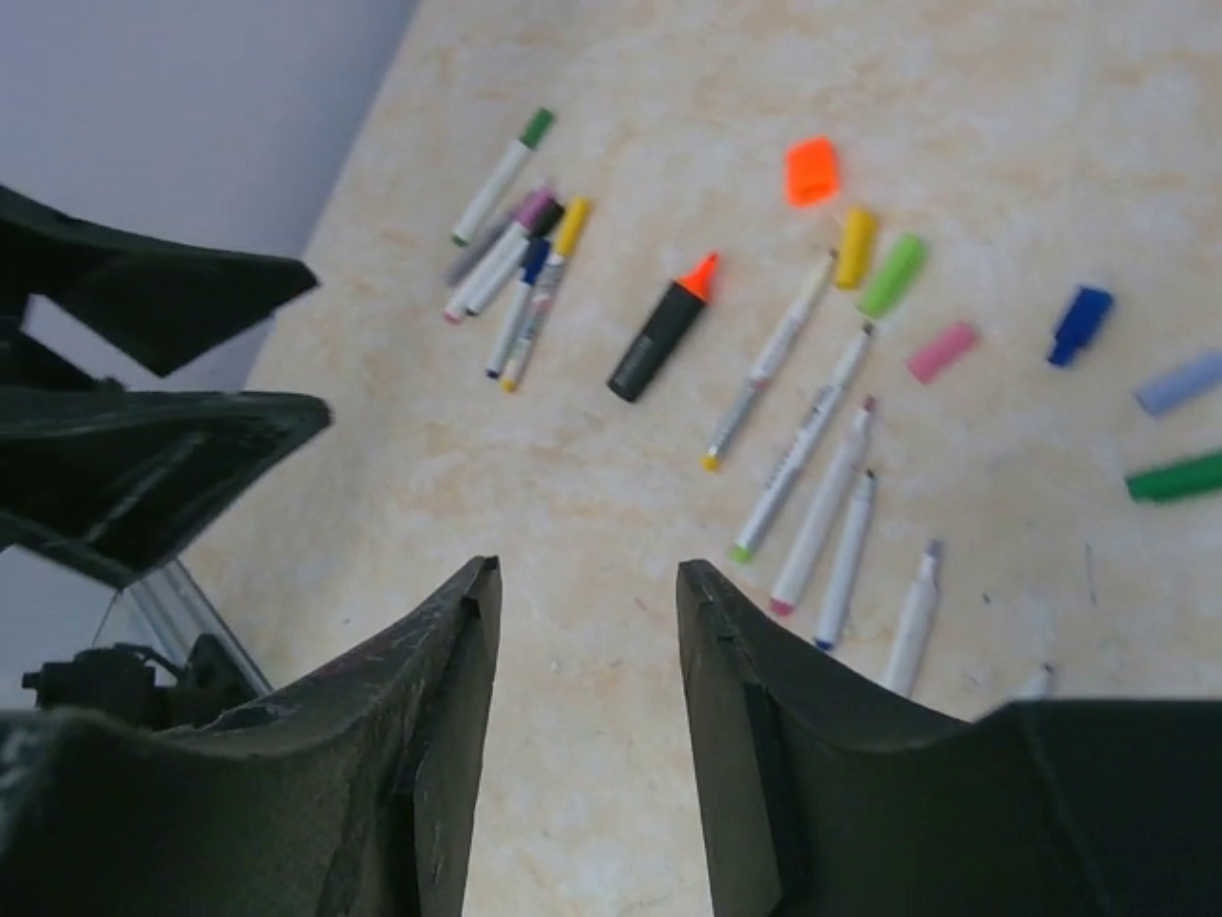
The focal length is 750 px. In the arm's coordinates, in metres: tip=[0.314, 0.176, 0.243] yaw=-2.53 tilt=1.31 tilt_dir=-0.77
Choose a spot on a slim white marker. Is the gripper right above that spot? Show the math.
Slim white marker: at (923, 593)
Going straight down, the gripper lands at: (899, 673)
Gap right in the picture ~ 0.017 m
Gap up in the picture ~ 0.031 m
Picture right, in the arm's axes = (cos(yaw), sin(yaw)) = (cos(-2.53), sin(-2.53)) = (-0.819, -0.574)
Picture up, in the arm's axes = (-sin(yaw), cos(yaw)) = (0.574, -0.819)
Move = gap right * picture right + gap up * picture up = 0.017 * (-0.819, -0.574) + 0.031 * (0.574, -0.819) = (0.004, -0.035) m
Target = tip + move = (0.314, 0.176) + (0.004, -0.035) = (0.318, 0.141) m
Length of the move = sqrt(0.004**2 + (-0.035)**2) = 0.035 m
Lined up (within 0.02 m)? 0.035 >= 0.02, so no
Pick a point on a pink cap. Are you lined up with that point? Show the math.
Pink cap: at (957, 339)
Going straight down, the gripper lands at: (899, 673)
Gap right in the picture ~ 0.050 m
Gap up in the picture ~ 0.143 m
Picture right, in the arm's axes = (cos(yaw), sin(yaw)) = (cos(-2.53), sin(-2.53)) = (-0.819, -0.574)
Picture up, in the arm's axes = (-sin(yaw), cos(yaw)) = (0.574, -0.819)
Move = gap right * picture right + gap up * picture up = 0.050 * (-0.819, -0.574) + 0.143 * (0.574, -0.819) = (0.041, -0.146) m
Target = tip + move = (0.314, 0.176) + (0.041, -0.146) = (0.355, 0.030) m
Length of the move = sqrt(0.041**2 + (-0.146)**2) = 0.152 m
Lined up (within 0.02 m)? 0.152 >= 0.02, so no
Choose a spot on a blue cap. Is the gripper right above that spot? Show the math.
Blue cap: at (1089, 310)
Going straight down, the gripper lands at: (899, 673)
Gap right in the picture ~ 0.102 m
Gap up in the picture ~ 0.136 m
Picture right, in the arm's axes = (cos(yaw), sin(yaw)) = (cos(-2.53), sin(-2.53)) = (-0.819, -0.574)
Picture up, in the arm's axes = (-sin(yaw), cos(yaw)) = (0.574, -0.819)
Move = gap right * picture right + gap up * picture up = 0.102 * (-0.819, -0.574) + 0.136 * (0.574, -0.819) = (-0.005, -0.170) m
Target = tip + move = (0.314, 0.176) + (-0.005, -0.170) = (0.309, 0.006) m
Length of the move = sqrt((-0.005)**2 + (-0.170)**2) = 0.170 m
Lined up (within 0.02 m)? 0.170 >= 0.02, so no
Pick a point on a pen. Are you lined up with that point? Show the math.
Pen: at (795, 319)
Going straight down, the gripper lands at: (899, 673)
Gap right in the picture ~ -0.024 m
Gap up in the picture ~ 0.180 m
Picture right, in the arm's axes = (cos(yaw), sin(yaw)) = (cos(-2.53), sin(-2.53)) = (-0.819, -0.574)
Picture up, in the arm's axes = (-sin(yaw), cos(yaw)) = (0.574, -0.819)
Move = gap right * picture right + gap up * picture up = -0.024 * (-0.819, -0.574) + 0.180 * (0.574, -0.819) = (0.123, -0.134) m
Target = tip + move = (0.314, 0.176) + (0.123, -0.134) = (0.437, 0.042) m
Length of the move = sqrt(0.123**2 + (-0.134)**2) = 0.182 m
Lined up (within 0.02 m)? 0.182 >= 0.02, so no
